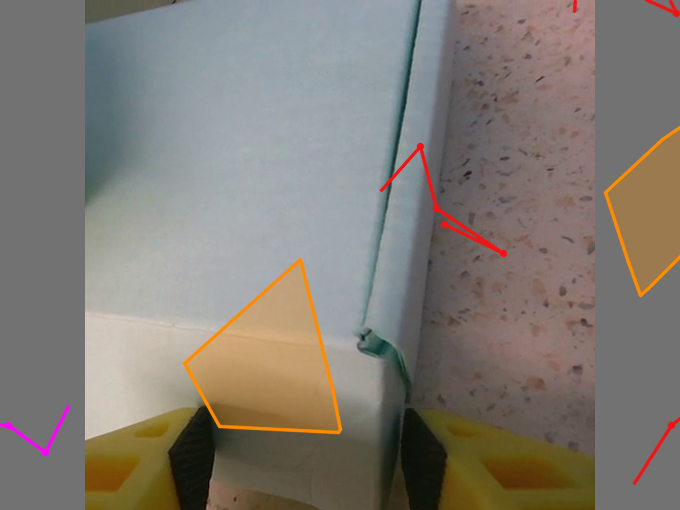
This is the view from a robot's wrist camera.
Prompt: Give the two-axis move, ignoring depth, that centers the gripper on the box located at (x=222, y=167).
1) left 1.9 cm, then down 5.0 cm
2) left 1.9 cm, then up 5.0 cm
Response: 2) left 1.9 cm, then up 5.0 cm

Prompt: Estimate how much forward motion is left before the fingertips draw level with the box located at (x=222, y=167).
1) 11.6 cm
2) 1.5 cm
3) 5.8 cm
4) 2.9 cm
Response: 4) 2.9 cm

